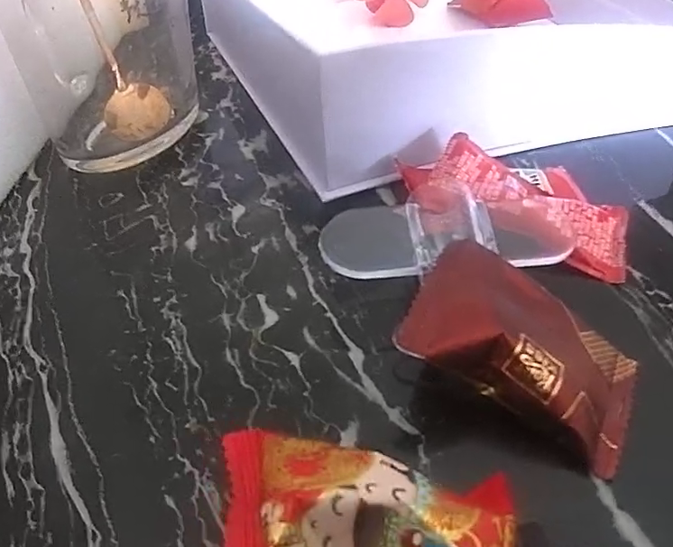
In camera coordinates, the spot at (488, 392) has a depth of 13.4 centimetres.
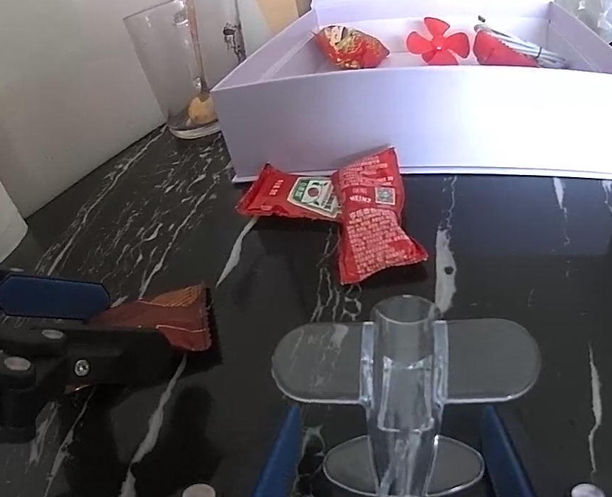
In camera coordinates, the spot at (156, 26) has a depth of 26.3 centimetres.
